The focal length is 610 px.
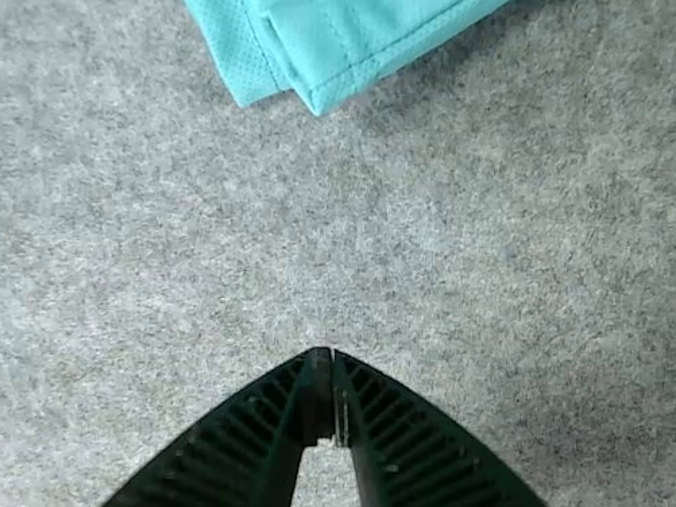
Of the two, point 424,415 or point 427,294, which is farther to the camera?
point 427,294

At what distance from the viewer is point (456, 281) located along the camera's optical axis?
185mm

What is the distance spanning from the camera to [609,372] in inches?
7.57

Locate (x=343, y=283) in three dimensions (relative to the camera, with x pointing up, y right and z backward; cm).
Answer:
(-0.9, 0.2, -18.7)

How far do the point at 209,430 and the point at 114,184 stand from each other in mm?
103

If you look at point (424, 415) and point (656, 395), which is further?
point (656, 395)

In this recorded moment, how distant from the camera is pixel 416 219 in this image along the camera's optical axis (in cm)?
17.9

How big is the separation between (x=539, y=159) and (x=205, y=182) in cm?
9.5

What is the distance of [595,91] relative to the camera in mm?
166

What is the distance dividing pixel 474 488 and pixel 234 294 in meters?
0.118

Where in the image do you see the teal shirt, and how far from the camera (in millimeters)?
[343,16], 143 millimeters

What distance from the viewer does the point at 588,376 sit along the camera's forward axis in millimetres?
193

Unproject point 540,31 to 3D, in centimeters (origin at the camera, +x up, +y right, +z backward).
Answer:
(5.8, 5.3, -16.2)

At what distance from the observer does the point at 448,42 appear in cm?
16.4

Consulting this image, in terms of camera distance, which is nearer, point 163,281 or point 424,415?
point 424,415

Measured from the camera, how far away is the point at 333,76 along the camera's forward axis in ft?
0.473

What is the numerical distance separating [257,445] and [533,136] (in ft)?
0.385

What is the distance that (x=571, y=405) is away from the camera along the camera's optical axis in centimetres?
19.6
